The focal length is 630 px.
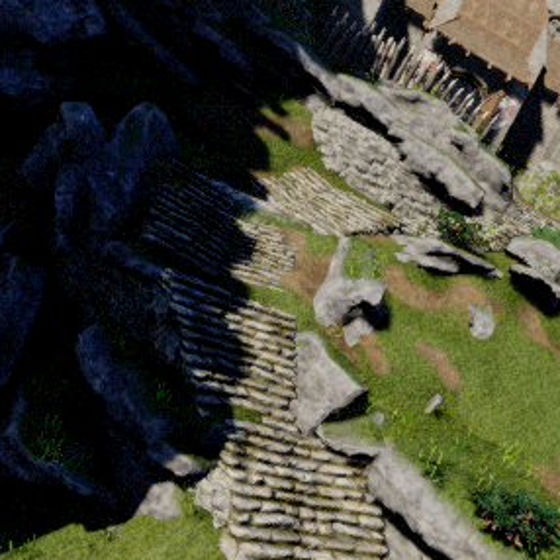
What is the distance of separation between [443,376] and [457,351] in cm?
114

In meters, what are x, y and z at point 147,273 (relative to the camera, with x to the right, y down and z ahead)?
(-3.17, -0.04, 16.45)

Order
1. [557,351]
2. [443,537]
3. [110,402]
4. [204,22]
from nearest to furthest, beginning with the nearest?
[443,537]
[110,402]
[557,351]
[204,22]

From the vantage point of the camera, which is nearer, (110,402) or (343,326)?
(110,402)

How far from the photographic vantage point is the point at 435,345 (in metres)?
19.0

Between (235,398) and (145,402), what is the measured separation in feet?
7.52

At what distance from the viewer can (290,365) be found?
16893 millimetres

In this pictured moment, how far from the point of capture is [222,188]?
21.6 meters

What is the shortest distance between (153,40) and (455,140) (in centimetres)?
1247

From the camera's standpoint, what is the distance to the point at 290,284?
1907cm

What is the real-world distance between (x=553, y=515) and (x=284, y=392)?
7.23m

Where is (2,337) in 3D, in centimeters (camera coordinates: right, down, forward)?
(-663, 156, 1649)

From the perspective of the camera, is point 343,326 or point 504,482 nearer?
point 504,482

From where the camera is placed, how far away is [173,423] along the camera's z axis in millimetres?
14033

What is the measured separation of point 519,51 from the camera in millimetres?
34057

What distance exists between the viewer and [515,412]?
714 inches

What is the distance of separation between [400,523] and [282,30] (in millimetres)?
20138

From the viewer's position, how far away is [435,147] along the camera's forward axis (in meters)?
26.9

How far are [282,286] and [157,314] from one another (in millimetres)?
4258

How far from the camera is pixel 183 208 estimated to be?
19668 millimetres

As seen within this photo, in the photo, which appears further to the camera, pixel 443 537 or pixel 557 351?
pixel 557 351

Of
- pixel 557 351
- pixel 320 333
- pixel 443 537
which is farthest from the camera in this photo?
pixel 557 351

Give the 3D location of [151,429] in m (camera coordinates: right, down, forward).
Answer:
(-2.70, 3.31, 13.79)
